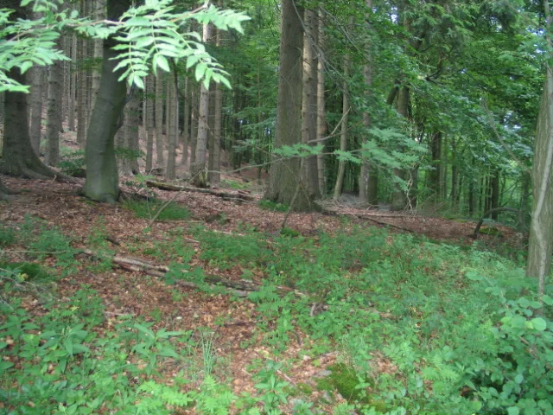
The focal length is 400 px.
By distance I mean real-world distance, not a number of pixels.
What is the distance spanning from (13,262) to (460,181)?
24.0 metres

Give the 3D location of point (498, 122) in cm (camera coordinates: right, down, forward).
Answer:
(443, -170, 806)

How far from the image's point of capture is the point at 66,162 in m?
9.10

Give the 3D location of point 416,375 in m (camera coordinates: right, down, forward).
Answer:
(1.25, 1.49, 3.59)

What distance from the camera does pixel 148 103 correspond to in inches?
681

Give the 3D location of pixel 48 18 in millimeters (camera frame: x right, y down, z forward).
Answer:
(-1171, -971, 2082)

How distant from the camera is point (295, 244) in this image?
6691mm

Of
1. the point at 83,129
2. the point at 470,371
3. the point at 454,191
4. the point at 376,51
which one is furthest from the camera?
the point at 454,191

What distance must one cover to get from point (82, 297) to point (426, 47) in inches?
500

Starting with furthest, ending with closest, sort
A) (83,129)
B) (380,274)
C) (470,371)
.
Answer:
1. (83,129)
2. (380,274)
3. (470,371)

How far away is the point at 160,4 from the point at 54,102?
10.2m

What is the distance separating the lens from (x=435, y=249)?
7352mm

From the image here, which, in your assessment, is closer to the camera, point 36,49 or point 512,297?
point 36,49

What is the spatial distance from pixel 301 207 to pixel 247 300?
206 inches

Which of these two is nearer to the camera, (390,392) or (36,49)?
(36,49)

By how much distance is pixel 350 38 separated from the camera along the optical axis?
7516 mm

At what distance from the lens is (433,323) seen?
13.9 feet

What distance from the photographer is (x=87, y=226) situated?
6.17 meters

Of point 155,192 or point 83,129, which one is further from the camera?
point 83,129

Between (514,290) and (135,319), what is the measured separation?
3.79m

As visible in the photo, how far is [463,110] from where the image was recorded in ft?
24.7

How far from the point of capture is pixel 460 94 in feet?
25.8

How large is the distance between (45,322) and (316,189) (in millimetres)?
8533
